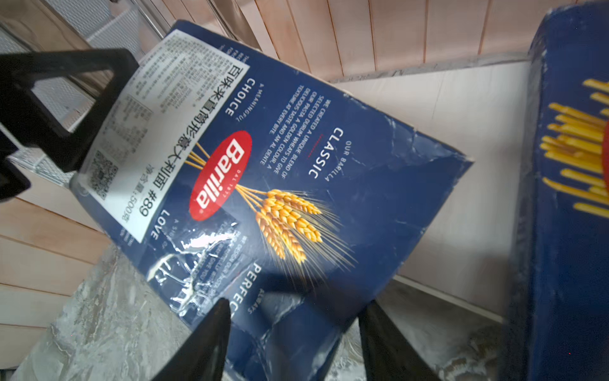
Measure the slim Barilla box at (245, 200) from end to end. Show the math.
Physical span ≈ 12.8 cm
Endpoints: (171, 309), (326, 83)
Span in pixels = sqrt((326 - 171)^2 + (309 - 83)^2) = 274 px
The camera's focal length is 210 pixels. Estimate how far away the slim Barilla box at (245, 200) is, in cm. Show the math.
Depth = focal length * physical span / span in pixels = 210 * 12.8 / 274 = 9.8 cm
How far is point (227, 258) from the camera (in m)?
0.099
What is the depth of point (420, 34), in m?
0.323
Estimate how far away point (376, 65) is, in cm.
38.9
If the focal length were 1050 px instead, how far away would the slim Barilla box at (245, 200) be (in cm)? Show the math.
Depth = focal length * physical span / span in pixels = 1050 * 12.8 / 274 = 49.1 cm
